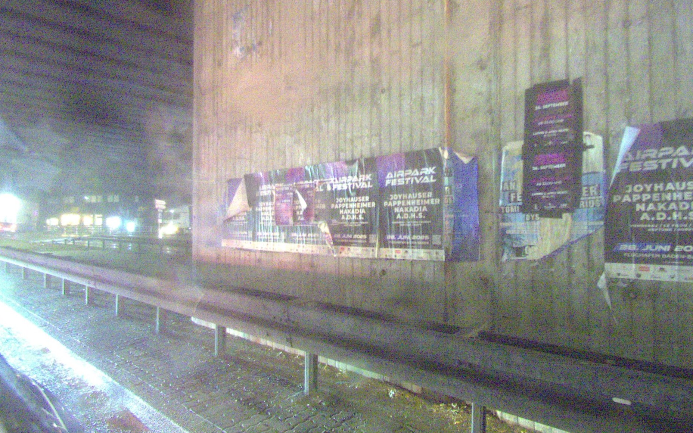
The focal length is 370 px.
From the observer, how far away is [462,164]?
276 centimetres

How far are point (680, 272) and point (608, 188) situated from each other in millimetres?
536

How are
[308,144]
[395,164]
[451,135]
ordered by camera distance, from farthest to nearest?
1. [308,144]
2. [395,164]
3. [451,135]

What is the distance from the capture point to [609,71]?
2.18 m

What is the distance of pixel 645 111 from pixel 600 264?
0.84 m

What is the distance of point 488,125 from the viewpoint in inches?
103

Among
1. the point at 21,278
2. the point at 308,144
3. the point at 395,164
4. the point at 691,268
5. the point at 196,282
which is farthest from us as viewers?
the point at 21,278

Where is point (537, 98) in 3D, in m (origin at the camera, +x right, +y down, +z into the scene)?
(1.22, -0.73, 2.38)

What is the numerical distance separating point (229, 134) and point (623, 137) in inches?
153

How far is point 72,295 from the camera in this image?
7043 millimetres

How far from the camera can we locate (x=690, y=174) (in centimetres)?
192

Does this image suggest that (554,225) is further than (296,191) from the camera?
No

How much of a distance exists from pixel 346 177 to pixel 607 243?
198 cm

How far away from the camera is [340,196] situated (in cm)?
339

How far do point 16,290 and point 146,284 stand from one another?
2.51 m

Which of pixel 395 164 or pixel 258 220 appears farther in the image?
pixel 258 220

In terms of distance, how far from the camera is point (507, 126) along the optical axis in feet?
8.21

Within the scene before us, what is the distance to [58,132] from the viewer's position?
14691 mm

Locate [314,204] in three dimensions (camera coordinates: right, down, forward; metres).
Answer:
(-0.32, -0.11, 3.63)

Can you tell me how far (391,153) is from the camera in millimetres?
3048

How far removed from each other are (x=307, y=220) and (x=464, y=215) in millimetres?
1539

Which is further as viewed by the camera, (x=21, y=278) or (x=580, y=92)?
(x=21, y=278)

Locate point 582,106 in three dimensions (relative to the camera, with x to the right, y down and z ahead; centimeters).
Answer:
(140, -63, 222)
